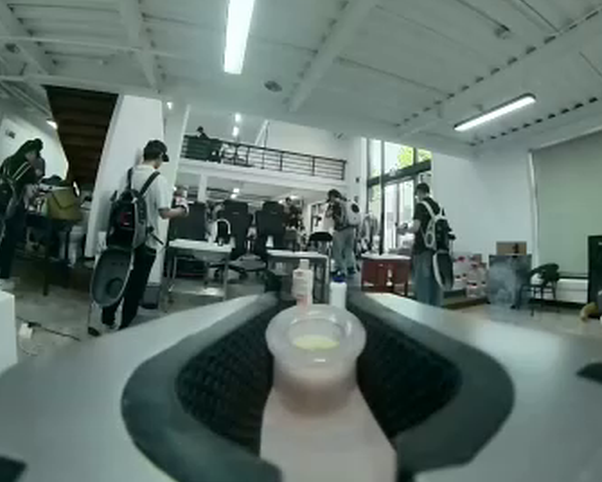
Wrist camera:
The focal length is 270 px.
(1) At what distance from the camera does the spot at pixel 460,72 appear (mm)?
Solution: It's 2416 mm away.
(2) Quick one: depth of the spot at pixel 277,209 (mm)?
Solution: The depth is 4121 mm.
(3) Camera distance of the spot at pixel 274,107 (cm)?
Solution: It's roughly 362.7 cm from the lens.
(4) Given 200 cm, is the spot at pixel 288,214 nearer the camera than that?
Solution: No
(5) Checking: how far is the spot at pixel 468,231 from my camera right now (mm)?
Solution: It's 5218 mm away.
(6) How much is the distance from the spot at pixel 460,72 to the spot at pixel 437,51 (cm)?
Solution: The distance is about 53.8 cm.
